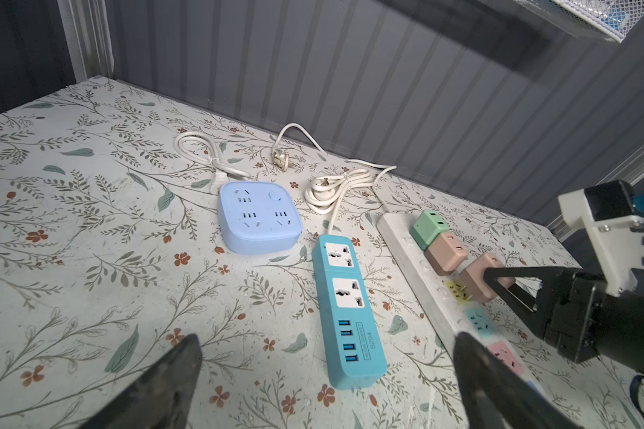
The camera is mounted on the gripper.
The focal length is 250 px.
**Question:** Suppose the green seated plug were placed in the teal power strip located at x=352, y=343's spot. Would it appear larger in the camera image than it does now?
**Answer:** yes

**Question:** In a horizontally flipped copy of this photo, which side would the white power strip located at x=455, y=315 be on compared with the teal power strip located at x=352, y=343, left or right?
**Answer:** left

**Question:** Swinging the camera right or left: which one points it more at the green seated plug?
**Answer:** right

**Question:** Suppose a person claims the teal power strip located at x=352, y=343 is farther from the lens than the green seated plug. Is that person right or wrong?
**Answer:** wrong

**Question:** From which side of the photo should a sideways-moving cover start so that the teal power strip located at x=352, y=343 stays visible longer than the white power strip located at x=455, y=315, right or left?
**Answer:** right

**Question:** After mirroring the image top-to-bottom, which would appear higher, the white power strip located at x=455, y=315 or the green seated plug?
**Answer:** the white power strip

